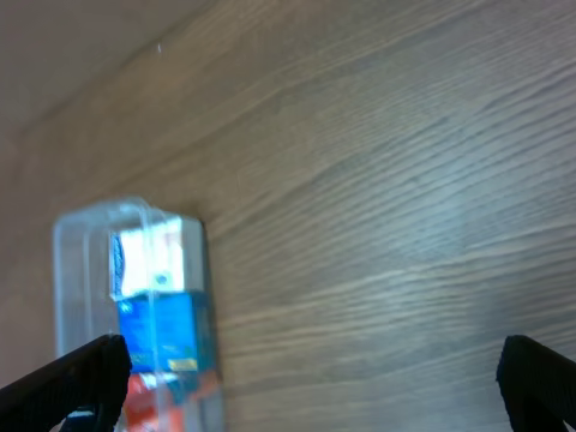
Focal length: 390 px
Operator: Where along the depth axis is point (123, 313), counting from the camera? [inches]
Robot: around 18.2in
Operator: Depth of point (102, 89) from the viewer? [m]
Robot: around 0.558m
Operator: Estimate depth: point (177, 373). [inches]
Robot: around 16.5in
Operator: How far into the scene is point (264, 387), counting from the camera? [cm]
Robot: around 41.5cm
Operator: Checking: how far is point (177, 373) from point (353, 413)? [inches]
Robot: around 7.4in
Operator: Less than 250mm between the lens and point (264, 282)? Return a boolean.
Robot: false
